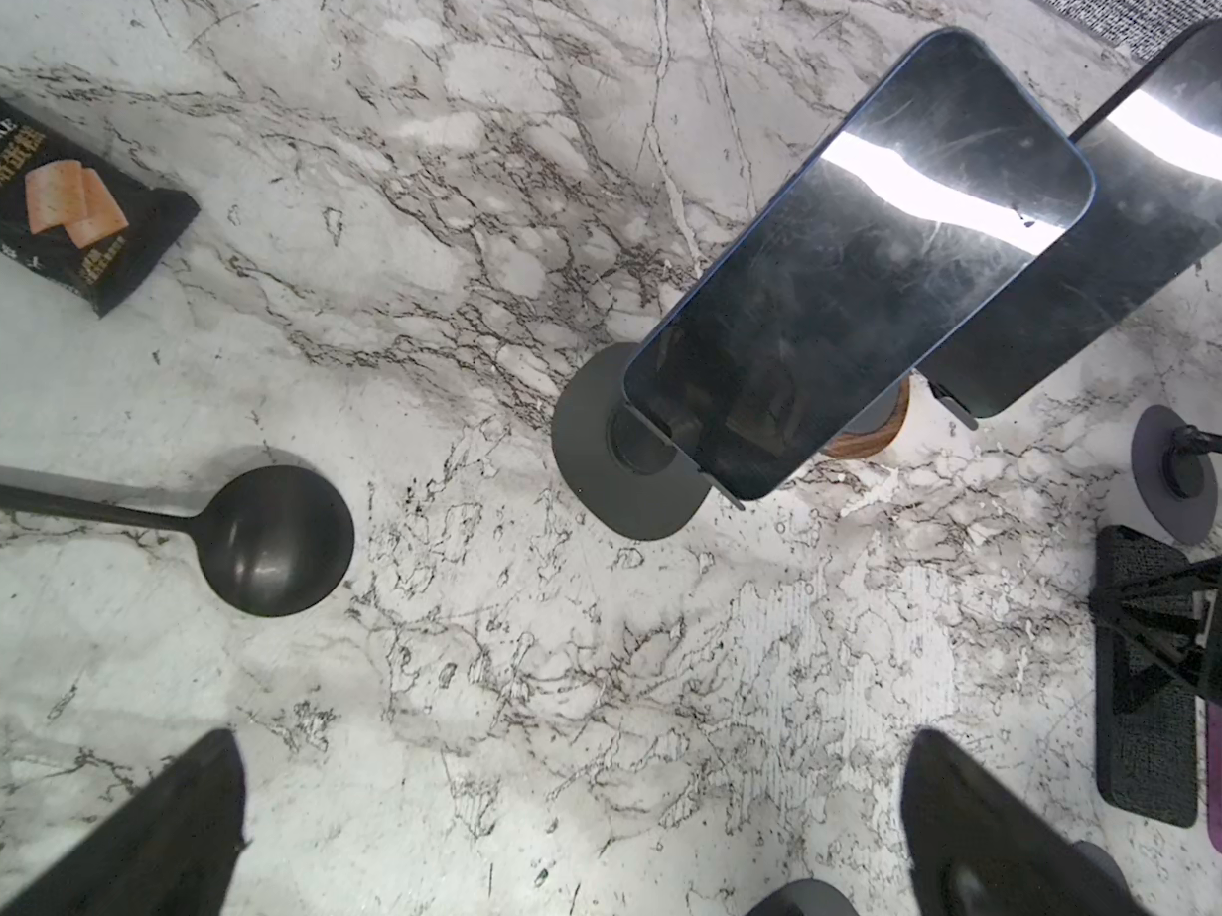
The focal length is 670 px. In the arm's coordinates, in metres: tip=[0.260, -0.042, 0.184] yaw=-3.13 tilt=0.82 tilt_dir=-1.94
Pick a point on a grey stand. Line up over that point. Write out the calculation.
Grey stand: at (630, 473)
Spot straight below the gripper: (393, 653)
Offset right in the picture ≈ 0.098 m
Offset up in the picture ≈ 0.068 m
Picture right, in the arm's axes = (cos(yaw), sin(yaw)) = (cos(-3.13), sin(-3.13)) = (-1.000, -0.012)
Picture up, in the arm's axes = (-sin(yaw), cos(yaw)) = (0.012, -1.000)
Move = offset right × picture right + offset up × picture up = 0.098 × (-1.000, -0.012) + 0.068 × (0.012, -1.000) = (-0.097, -0.069) m
New position = tip + move = (0.260, -0.042) + (-0.097, -0.069) = (0.163, -0.111) m
Distance to move = √((-0.097)² + (-0.069)²) = 0.119 m
Already lined up (within 0.02 m)? 0.119 ≥ 0.02, so no
